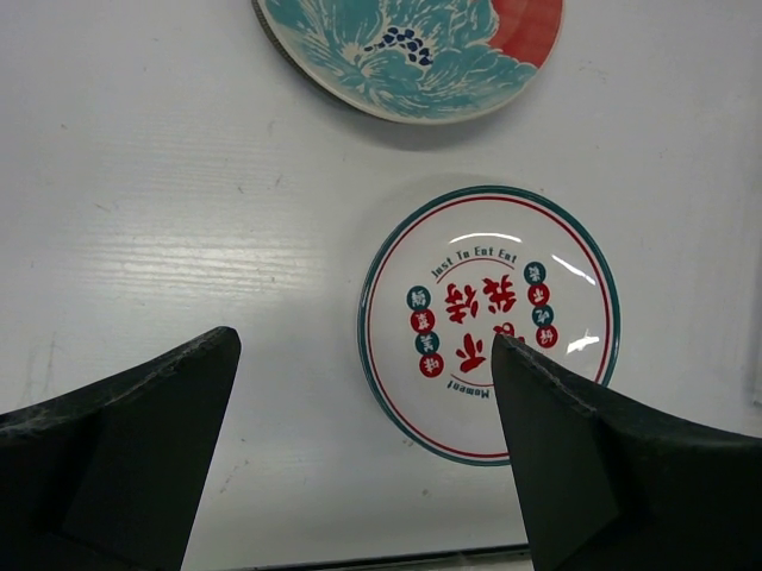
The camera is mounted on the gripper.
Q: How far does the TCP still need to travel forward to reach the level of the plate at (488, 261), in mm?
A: 160 millimetres.
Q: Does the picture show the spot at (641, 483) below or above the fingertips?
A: Below.
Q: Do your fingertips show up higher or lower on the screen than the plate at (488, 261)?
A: Lower.
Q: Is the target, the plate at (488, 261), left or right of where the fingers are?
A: Right.
